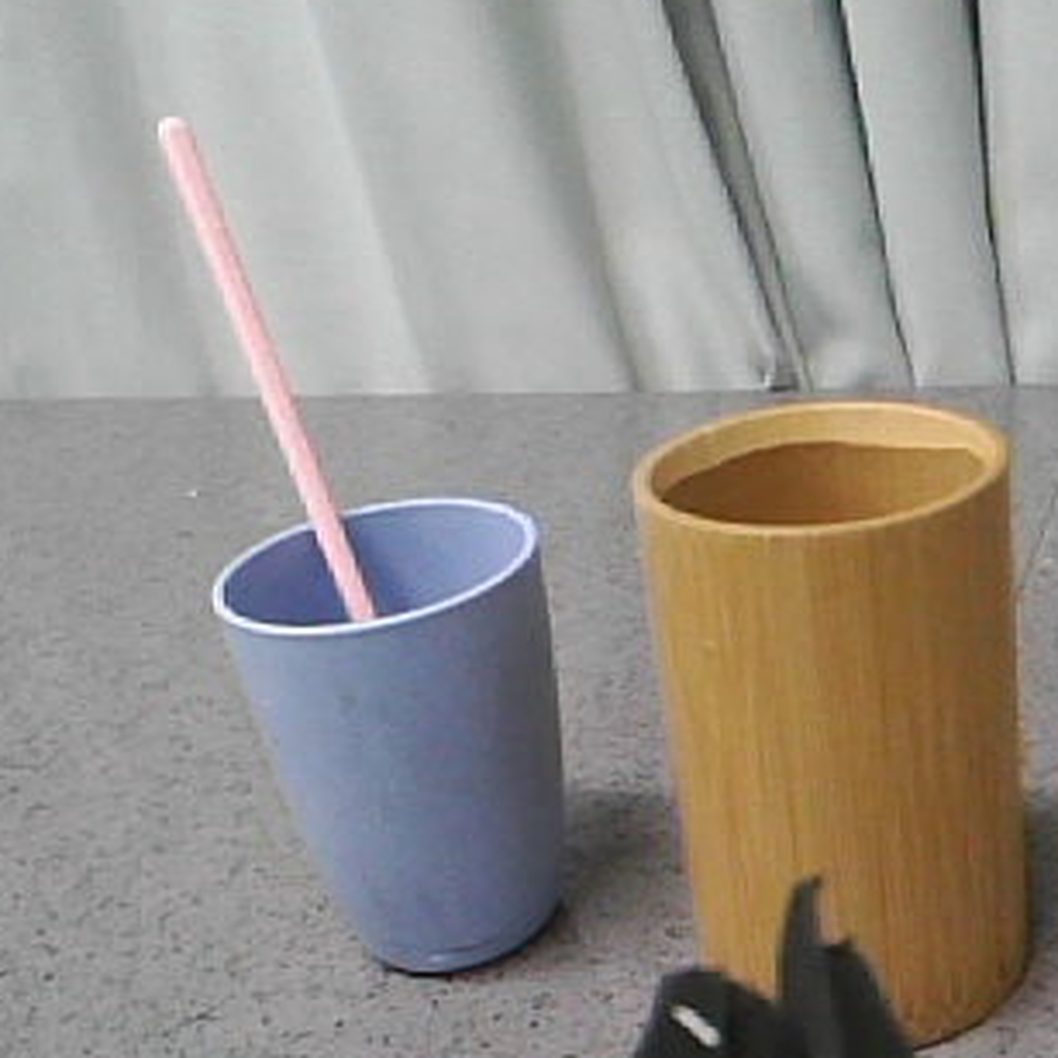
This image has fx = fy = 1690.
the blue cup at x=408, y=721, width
Around 68 millimeters across.
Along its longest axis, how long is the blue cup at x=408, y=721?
Estimated 122 millimeters.
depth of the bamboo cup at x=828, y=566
That's 335 millimeters.
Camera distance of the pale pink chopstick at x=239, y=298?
Around 445 millimeters.
